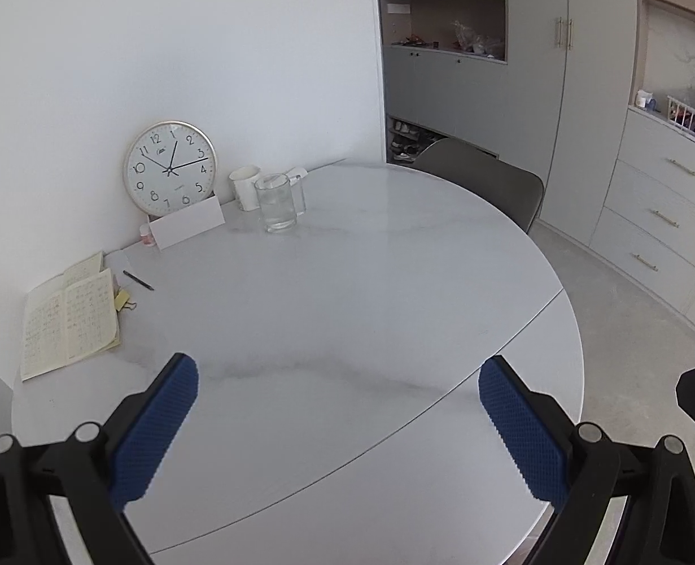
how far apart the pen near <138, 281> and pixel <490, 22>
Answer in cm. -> 234.9 cm
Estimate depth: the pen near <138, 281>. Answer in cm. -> 71.1 cm
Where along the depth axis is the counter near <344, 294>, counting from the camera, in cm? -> 63.9 cm
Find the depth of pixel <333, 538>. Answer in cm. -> 33.8 cm
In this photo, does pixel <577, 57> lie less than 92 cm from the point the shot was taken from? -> no
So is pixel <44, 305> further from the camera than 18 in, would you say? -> yes
